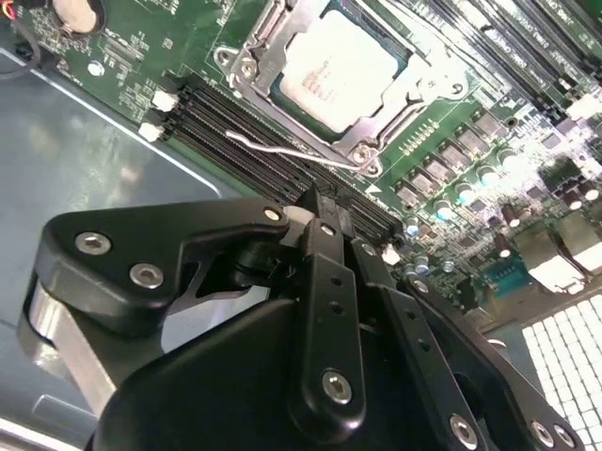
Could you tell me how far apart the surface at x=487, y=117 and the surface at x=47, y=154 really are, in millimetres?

233 millimetres

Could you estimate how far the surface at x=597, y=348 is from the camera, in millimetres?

171 millimetres

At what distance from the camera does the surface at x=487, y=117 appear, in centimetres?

16.9 centimetres

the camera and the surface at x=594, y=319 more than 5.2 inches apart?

yes

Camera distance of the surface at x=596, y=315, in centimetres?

17.9 centimetres

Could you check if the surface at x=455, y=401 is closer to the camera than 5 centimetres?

no

